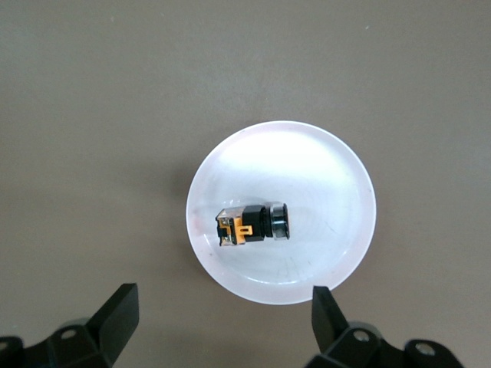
Project the fingertip-to-white plate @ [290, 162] vector onto the approach axis: how long is it? Measure in millimeters. Leave out the unit. -> 139
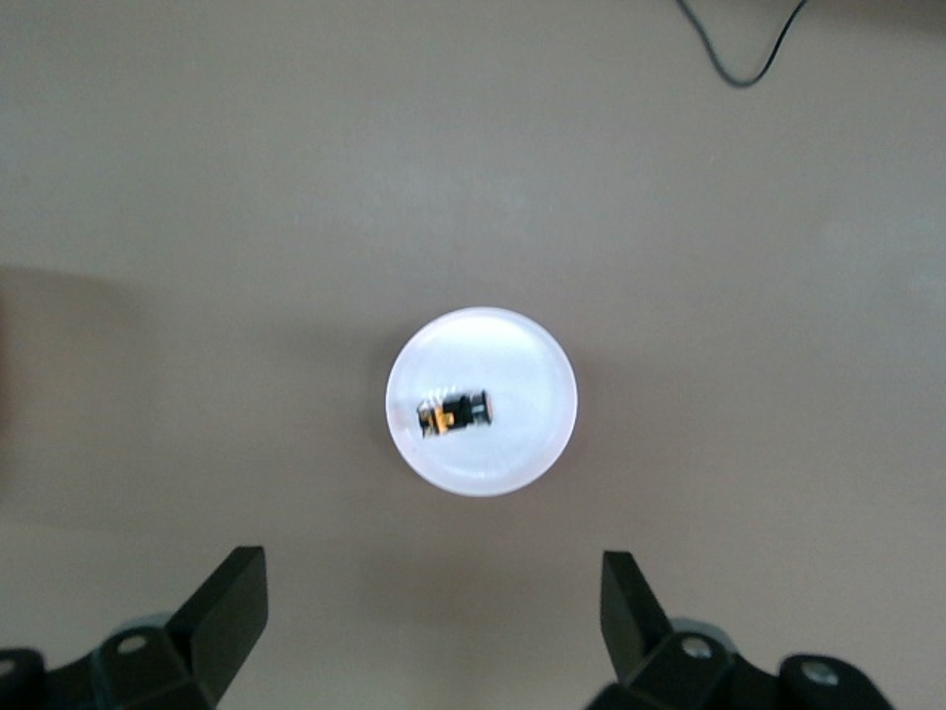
Project the fingertip-to-white plate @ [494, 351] vector onto the approach axis: how long is it? Measure in millimeters. Leave out the unit. -> 402
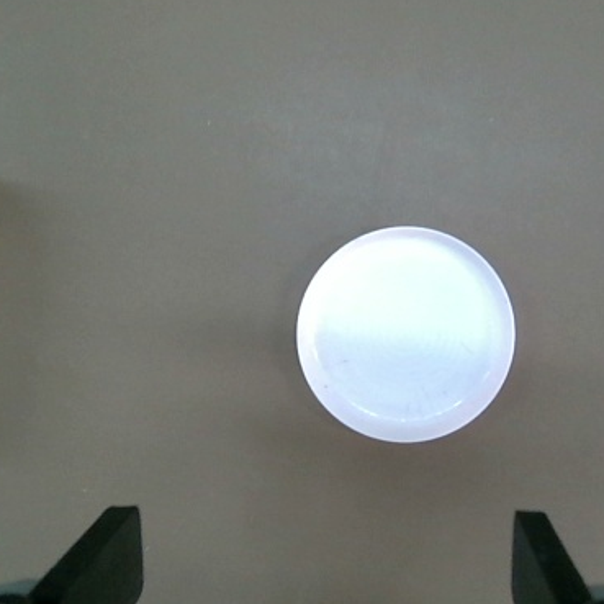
Project the fingertip-to-white plate @ [405, 318] vector onto the approach axis: how long is it? Measure in millimeters. Leave out the unit. -> 390
